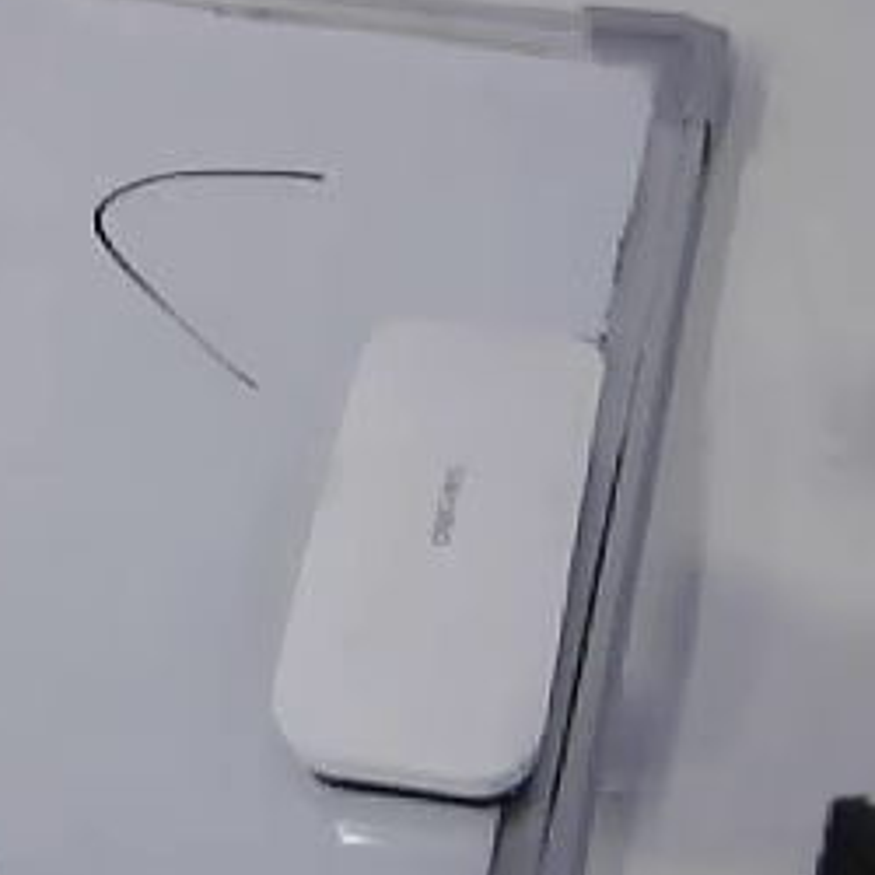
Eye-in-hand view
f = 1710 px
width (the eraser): 60 mm
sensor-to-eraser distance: 386 mm
